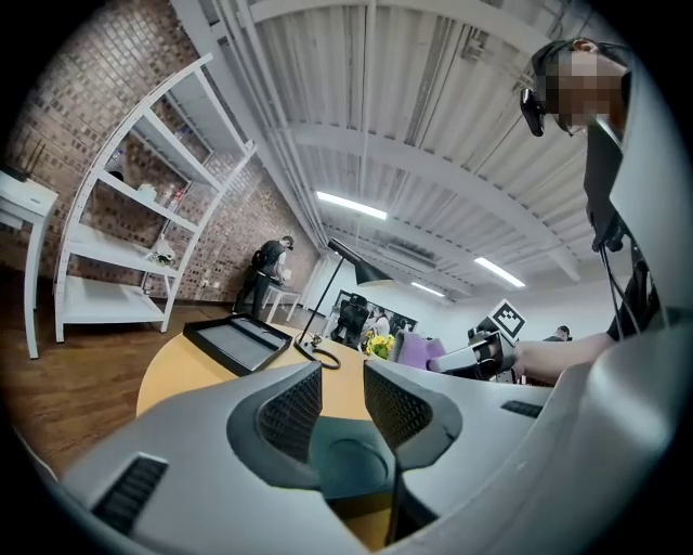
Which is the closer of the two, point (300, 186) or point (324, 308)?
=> That's point (300, 186).
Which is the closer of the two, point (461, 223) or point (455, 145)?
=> That's point (455, 145).
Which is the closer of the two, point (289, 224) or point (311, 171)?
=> That's point (311, 171).
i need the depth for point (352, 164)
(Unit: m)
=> The depth is 2.26 meters.
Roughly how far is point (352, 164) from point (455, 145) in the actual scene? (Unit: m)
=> 1.48 meters
